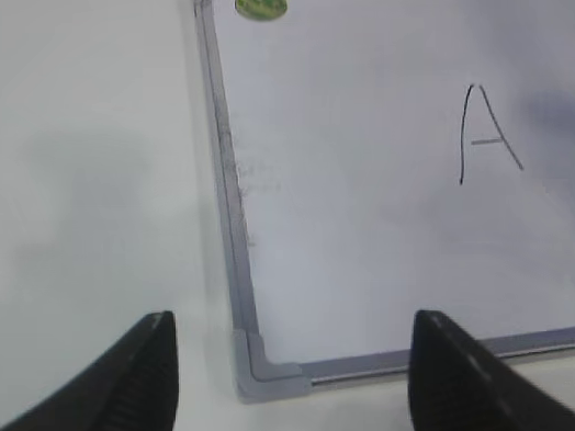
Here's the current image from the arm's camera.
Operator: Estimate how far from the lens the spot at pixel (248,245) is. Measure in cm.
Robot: 40.9cm
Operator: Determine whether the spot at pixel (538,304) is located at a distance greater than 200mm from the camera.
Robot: yep
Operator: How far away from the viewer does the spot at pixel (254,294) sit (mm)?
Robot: 388mm
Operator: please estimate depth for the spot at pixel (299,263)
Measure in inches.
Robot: 15.9in
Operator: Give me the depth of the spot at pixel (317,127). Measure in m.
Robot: 0.474m
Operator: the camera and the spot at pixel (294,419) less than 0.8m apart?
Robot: yep
